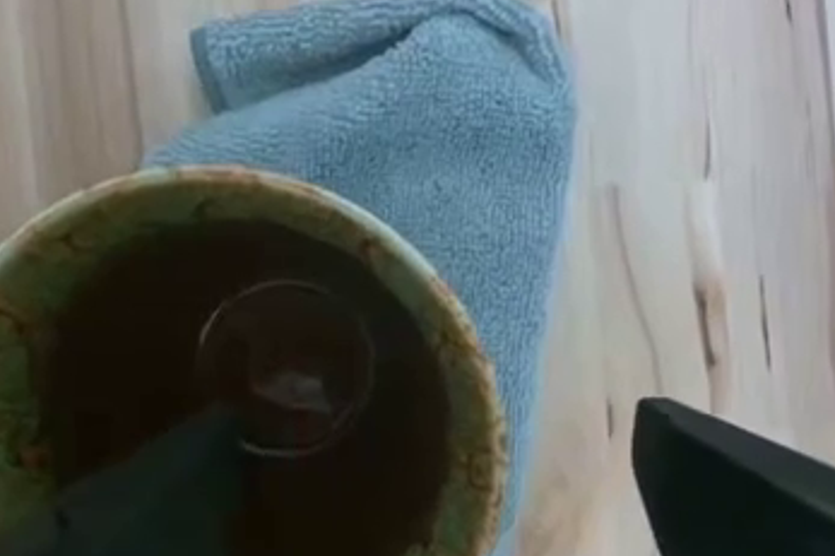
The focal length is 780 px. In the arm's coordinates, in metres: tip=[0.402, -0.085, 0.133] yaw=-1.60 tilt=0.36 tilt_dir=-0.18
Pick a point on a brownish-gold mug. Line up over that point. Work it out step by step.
Brownish-gold mug: at (386, 463)
Where the gripper would land: (372, 353)
Gap right in the image: about 0.002 m
Gap up in the image: about -0.026 m
Image right, in the arm's axes = (cos(yaw), sin(yaw)) = (cos(-1.60), sin(-1.60)) = (-0.029, -1.000)
Image up, in the arm's axes = (-sin(yaw), cos(yaw)) = (1.000, -0.029)
Move = gap right * image right + gap up * image up = 0.002 * (-0.029, -1.000) + (-0.026) * (1.000, -0.029) = (-0.026, -0.001) m
New position = tip + move = (0.402, -0.085) + (-0.026, -0.001) = (0.376, -0.086) m
Length of the move = sqrt((-0.026)^2 + (-0.001)^2) = 0.026 m
Lined up before moving (within 0.02 m)? 0.026 >= 0.02, so no
